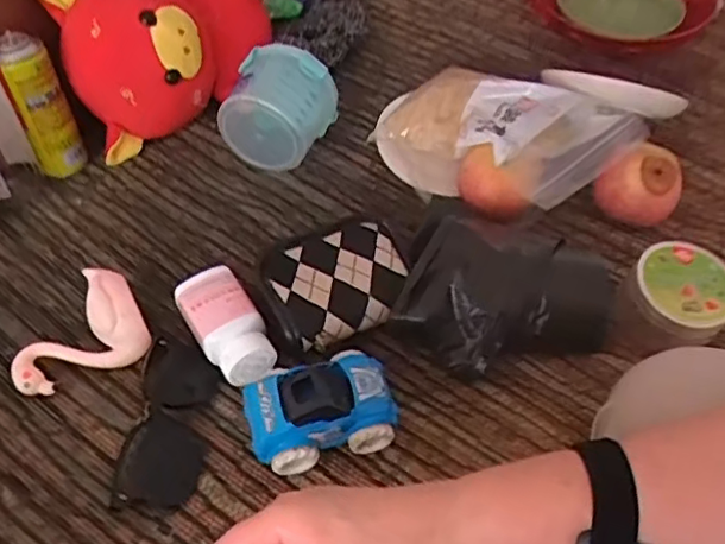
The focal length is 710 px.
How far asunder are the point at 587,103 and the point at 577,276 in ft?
0.619

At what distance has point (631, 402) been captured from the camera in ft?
1.505

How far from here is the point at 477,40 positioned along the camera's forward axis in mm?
817

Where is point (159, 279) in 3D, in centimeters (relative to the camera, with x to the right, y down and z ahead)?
(-17.7, 0.7, 62.0)

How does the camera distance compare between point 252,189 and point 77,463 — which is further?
point 252,189

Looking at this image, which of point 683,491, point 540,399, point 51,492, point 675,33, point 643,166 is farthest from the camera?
point 675,33

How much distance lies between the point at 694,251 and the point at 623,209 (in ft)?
0.291

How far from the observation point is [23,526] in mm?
479

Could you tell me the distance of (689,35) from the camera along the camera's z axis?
0.748 meters

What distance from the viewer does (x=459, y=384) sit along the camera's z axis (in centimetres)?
55.9

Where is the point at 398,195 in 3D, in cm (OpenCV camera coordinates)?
(3.5, -7.3, 67.8)

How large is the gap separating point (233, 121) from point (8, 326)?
0.270 metres

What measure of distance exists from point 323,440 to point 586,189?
34.3 cm

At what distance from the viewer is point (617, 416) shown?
1.505 feet

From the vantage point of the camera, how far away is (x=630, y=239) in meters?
0.667

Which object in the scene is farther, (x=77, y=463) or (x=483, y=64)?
(x=483, y=64)

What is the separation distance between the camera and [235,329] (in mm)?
543

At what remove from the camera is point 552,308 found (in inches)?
22.49

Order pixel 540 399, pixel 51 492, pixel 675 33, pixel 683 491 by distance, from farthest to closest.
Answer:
pixel 675 33, pixel 540 399, pixel 51 492, pixel 683 491

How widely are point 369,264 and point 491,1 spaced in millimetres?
429

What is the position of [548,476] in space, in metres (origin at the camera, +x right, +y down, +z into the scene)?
(0.091, 0.101, 0.347)

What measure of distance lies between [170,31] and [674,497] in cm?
58.0

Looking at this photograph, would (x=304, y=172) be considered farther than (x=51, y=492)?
Yes
